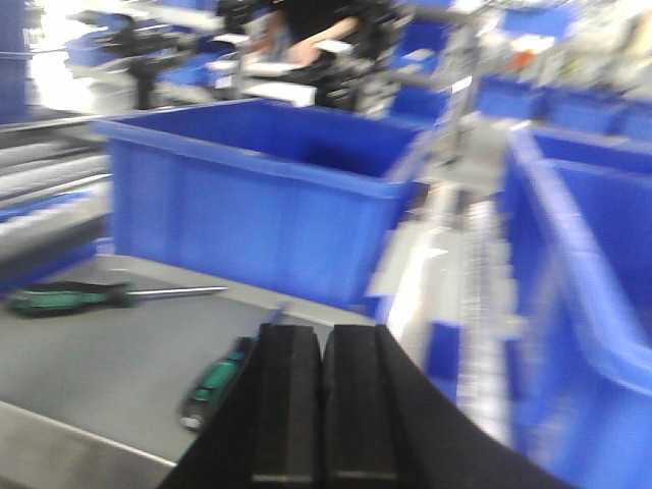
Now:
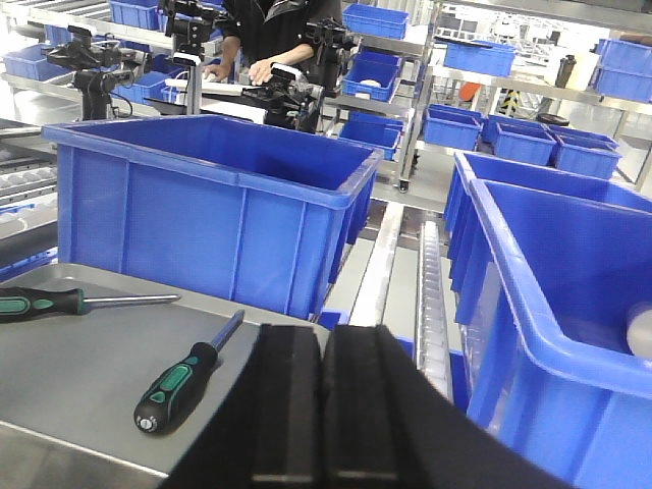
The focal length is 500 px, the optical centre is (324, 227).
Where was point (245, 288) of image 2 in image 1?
[291, 278]
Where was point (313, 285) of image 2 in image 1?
[357, 275]
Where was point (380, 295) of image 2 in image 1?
[429, 284]
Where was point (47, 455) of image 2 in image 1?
[94, 454]
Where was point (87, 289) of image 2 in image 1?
[137, 282]
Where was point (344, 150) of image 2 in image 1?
[391, 132]
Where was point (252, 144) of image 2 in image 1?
[296, 129]
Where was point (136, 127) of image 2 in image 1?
[181, 117]
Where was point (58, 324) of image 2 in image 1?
[108, 317]
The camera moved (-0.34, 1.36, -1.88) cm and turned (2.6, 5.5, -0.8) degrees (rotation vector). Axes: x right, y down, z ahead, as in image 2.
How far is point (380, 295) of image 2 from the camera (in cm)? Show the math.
Match in image 1: (429, 284)
Lens distortion: small
Corrected for the turn = (429, 284) rotated by (-2.6, -5.5, 0.8) degrees = (379, 307)
Shift in y = 307 - 295 = 12 px
Pixels from centre = 307 - 227 = 80 px
Depth = (focal length * move down - pixels from centre * move ahead) / shift = (500 * 1.36 - 80 * (-1.88)) / 12 = (680 - (-150.4)) / 12 = 830.4 / 12 = 69.2 cm
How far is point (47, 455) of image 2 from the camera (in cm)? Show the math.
Match in image 1: (94, 454)
Lens distortion: small
Corrected for the turn = (94, 454) rotated by (-2.6, -5.5, 0.8) degrees = (23, 491)
Shift in y = 491 - 455 = 36 px
Pixels from centre = 491 - 227 = 264 px
Depth = (focal length * move down - pixels from centre * move ahead) / shift = (500 * 1.36 - 264 * (-1.88)) / 36 = (680 - (-496.32)) / 36 = 1176.32 / 36 = 32.7 cm
